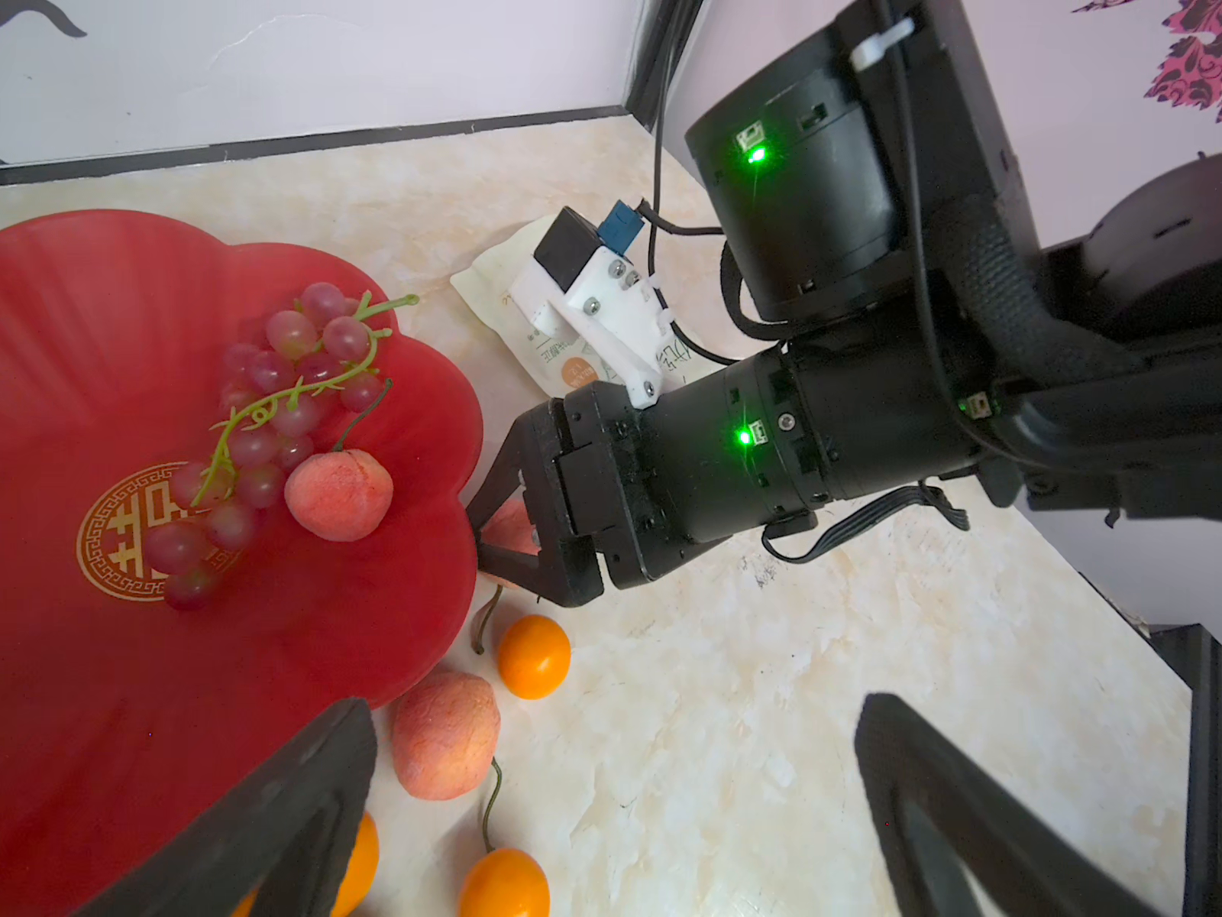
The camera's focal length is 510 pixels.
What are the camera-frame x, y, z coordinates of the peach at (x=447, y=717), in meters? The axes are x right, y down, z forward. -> (-0.060, 0.097, 0.190)
